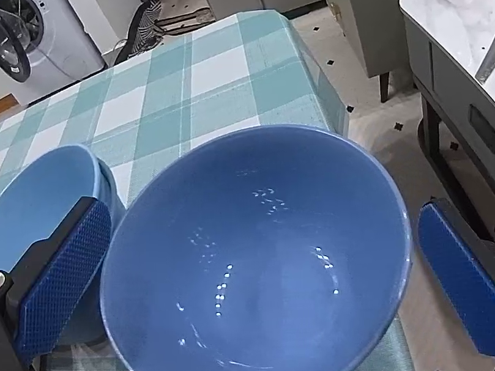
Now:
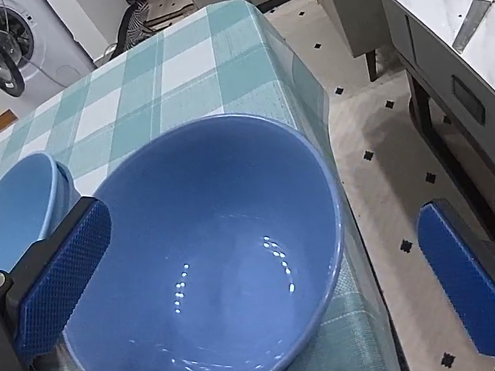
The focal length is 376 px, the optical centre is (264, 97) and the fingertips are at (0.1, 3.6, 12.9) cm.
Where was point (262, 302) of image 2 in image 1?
[308, 308]
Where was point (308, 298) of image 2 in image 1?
[351, 308]
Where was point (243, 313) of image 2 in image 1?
[287, 320]
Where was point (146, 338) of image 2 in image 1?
[185, 335]
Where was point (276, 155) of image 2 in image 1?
[334, 168]
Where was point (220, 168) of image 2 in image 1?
[271, 177]
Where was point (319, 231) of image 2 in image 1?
[376, 239]
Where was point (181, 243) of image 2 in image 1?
[223, 248]
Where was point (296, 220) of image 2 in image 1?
[351, 232]
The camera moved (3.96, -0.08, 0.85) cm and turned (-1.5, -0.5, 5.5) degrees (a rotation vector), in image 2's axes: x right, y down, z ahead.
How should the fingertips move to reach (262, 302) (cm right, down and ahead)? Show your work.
Match in image 1: (308, 308)
Lens distortion: too large to triangulate
Depth ≈ 19.6 cm
Right of the camera ≈ -0.1 cm
Down from the camera ≈ 12.0 cm
From the fingertips = (right, down, depth) − fingertips = (-0.1, 12.0, 19.6) − (0.1, 3.6, 12.9) = (-0.2, 8.4, 6.7) cm
Between the fingers? no
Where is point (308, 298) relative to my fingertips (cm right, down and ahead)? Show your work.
Match in image 1: (351, 308)
Lens distortion: too large to triangulate
Depth ≈ 17.7 cm
Right of the camera ≈ 2.3 cm
Down from the camera ≈ 10.6 cm
From the fingertips = (right, down, depth) − fingertips = (2.3, 10.6, 17.7) − (0.1, 3.6, 12.9) = (2.2, 7.0, 4.8) cm
Between the fingers? no
